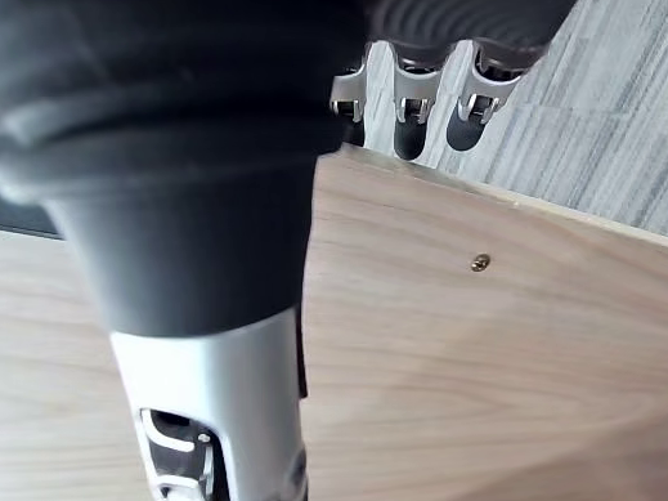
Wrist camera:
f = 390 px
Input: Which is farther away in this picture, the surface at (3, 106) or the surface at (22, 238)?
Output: surface at (22, 238)
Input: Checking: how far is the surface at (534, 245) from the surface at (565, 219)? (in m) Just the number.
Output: 0.017
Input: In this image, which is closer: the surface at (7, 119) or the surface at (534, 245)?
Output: surface at (7, 119)
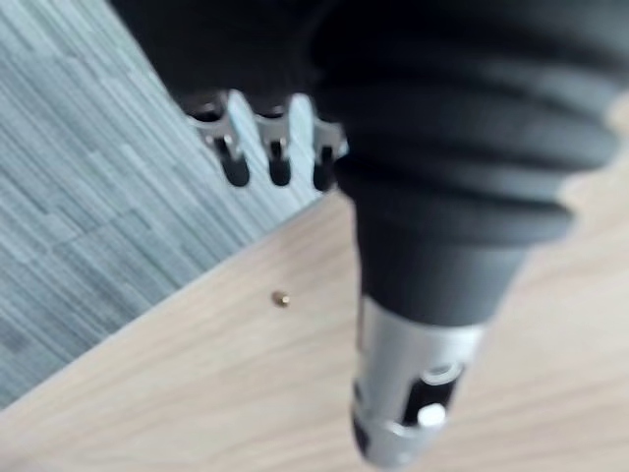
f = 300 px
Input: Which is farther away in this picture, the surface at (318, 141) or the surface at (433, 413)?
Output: surface at (318, 141)
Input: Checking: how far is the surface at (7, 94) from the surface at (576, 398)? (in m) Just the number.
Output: 1.063
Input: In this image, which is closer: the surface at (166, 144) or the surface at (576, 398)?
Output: surface at (576, 398)
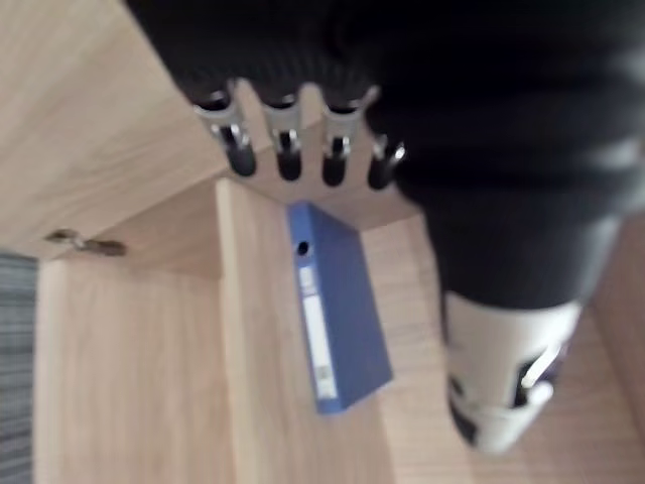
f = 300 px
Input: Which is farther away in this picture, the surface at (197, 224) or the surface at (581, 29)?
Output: surface at (197, 224)
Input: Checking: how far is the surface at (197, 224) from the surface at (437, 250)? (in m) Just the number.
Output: 0.422
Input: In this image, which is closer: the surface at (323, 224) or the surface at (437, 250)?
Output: surface at (437, 250)
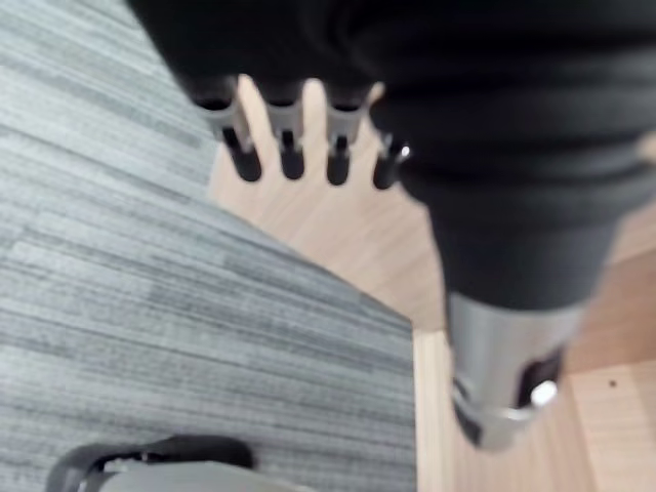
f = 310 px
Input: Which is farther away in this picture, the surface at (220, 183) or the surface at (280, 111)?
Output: surface at (220, 183)
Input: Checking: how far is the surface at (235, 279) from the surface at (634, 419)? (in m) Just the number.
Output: 0.697
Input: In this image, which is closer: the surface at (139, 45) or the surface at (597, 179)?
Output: surface at (597, 179)
